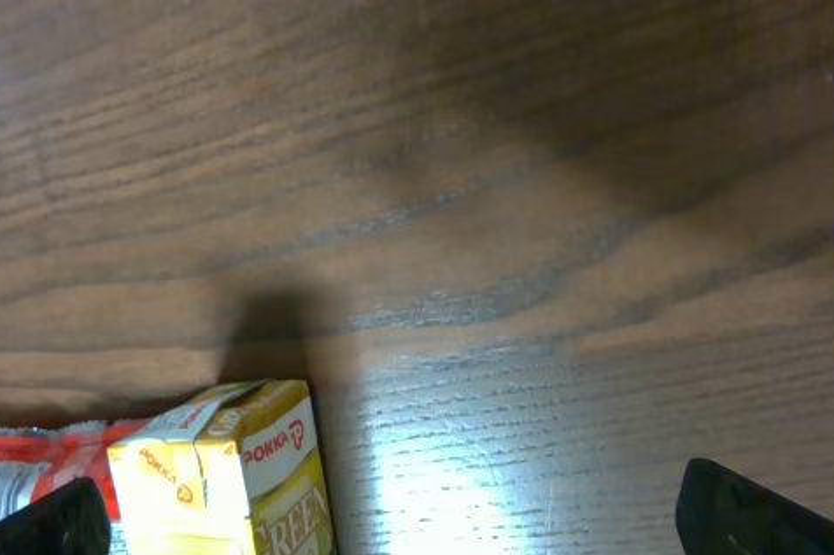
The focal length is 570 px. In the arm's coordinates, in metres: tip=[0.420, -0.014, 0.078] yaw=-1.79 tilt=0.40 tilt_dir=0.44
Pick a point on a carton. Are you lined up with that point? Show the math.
Carton: pixel (218, 478)
Where the gripper would land: (448, 392)
Offset right in the picture ≈ -0.050 m
Offset up in the picture ≈ -0.013 m
Picture right, in the arm's axes = (cos(yaw), sin(yaw)) = (cos(-1.79), sin(-1.79)) = (-0.217, -0.976)
Picture up, in the arm's axes = (-sin(yaw), cos(yaw)) = (0.976, -0.217)
Move = offset right · picture right + offset up · picture up = -0.050 · (-0.217, -0.976) + (-0.013) · (0.976, -0.217) = (-0.002, 0.052) m
Target = tip + move = (0.420, -0.014) + (-0.002, 0.052) = (0.418, 0.038) m
Length of the move = √((-0.002)² + 0.052²) = 0.052 m
Lined up (within 0.02 m)? 0.052 ≥ 0.02, so no
